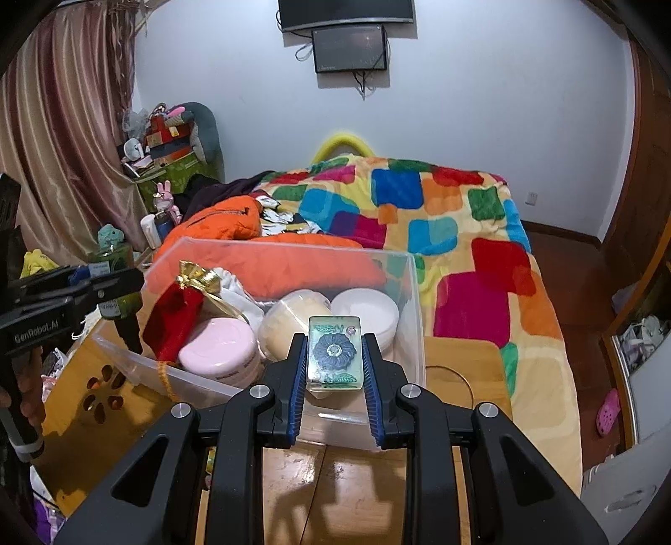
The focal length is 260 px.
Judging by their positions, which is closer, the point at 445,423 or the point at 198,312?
the point at 445,423

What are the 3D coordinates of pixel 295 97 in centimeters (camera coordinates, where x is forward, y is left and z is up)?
(127.5, 21.1, 109.2)

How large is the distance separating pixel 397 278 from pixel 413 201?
0.47m

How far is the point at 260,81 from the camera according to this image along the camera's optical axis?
4.010ft

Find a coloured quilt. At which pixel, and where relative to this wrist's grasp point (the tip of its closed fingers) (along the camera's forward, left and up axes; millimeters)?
(440, 218), offset (456, -268, 183)

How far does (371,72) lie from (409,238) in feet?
3.81

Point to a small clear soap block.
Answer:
[334, 354]

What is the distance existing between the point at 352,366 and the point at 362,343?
0.037 feet

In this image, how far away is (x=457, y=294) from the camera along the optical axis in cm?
43.2

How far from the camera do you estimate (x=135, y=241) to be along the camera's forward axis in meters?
1.49

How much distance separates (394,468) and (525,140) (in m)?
1.79

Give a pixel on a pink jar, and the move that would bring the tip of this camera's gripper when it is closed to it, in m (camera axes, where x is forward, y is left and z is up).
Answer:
[218, 350], offset (0.032, 0.078, -0.013)

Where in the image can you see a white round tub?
[364, 312]

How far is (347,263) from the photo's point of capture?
24.4cm

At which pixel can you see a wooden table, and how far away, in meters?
[356,474], 0.145 meters

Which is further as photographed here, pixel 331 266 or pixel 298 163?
pixel 298 163

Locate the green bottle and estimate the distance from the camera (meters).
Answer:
[124, 306], 0.147 meters

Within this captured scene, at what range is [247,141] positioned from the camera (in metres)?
1.52

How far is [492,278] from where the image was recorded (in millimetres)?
430

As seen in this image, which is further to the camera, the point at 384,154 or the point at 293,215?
the point at 384,154

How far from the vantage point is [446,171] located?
2.162ft

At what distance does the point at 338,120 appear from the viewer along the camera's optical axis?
1343 mm

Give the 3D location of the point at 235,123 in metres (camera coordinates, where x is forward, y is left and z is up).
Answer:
(1.438, 0.638, 1.044)
